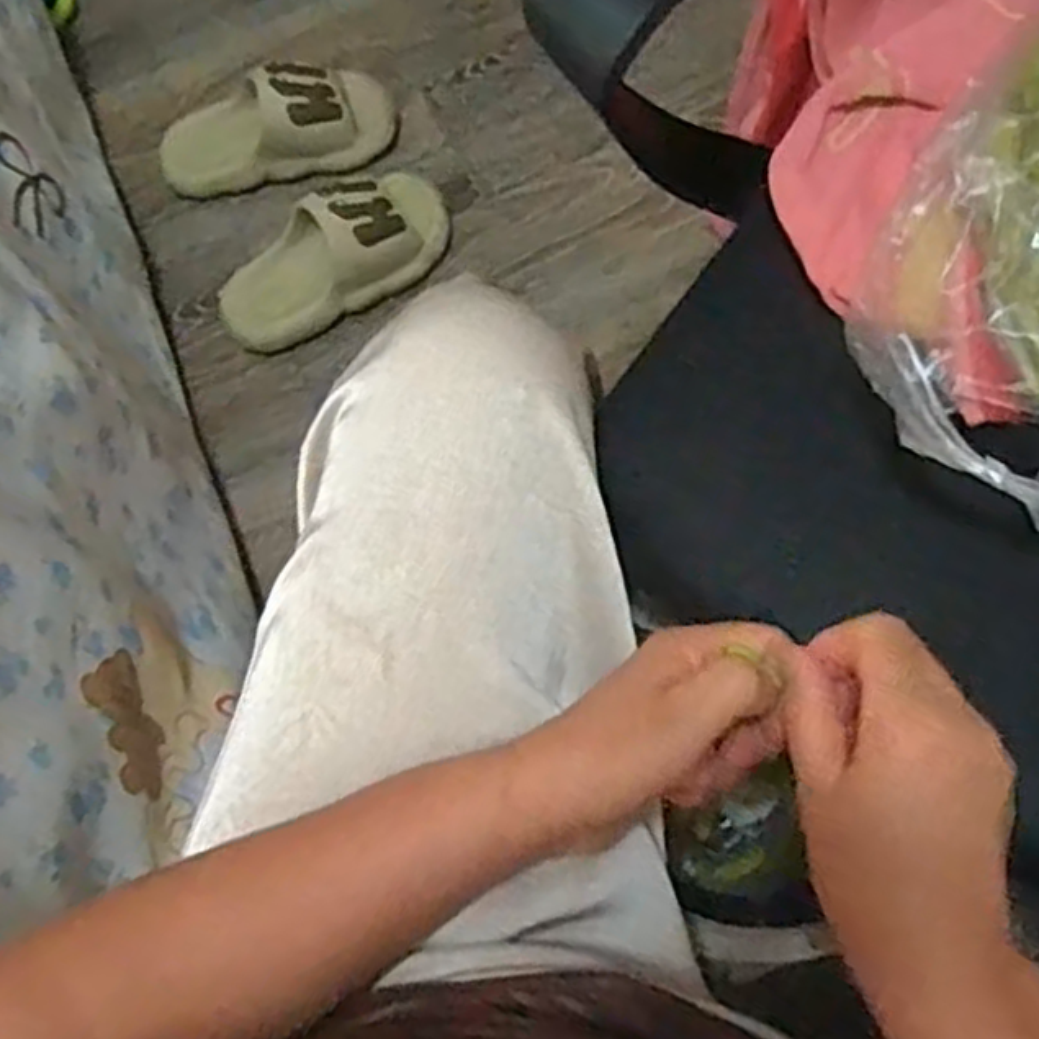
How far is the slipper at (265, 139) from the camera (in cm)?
102.0
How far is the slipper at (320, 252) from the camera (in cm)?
99.0
